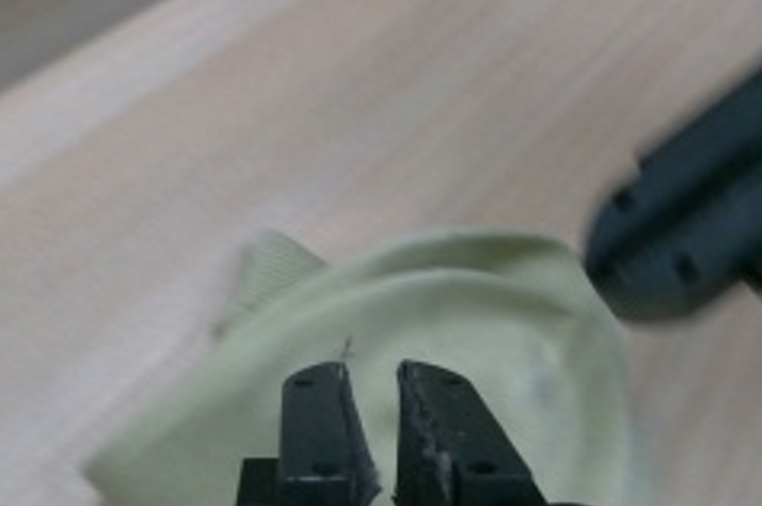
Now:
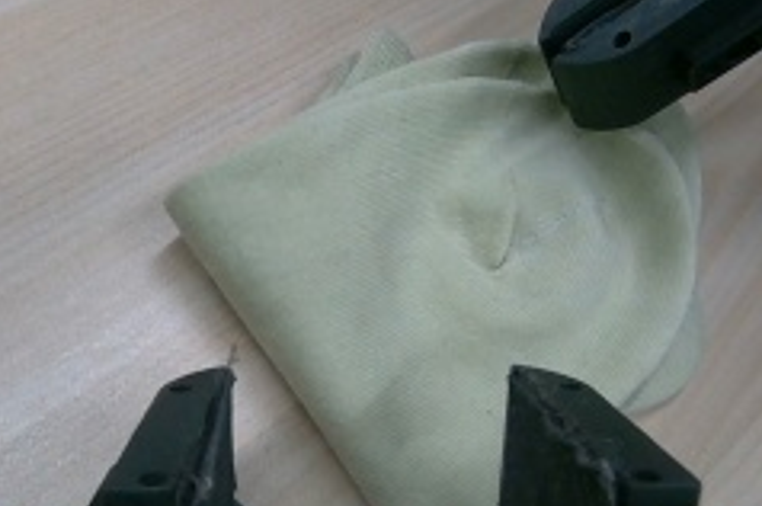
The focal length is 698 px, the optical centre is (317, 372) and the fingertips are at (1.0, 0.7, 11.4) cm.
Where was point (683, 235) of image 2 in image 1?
[609, 383]
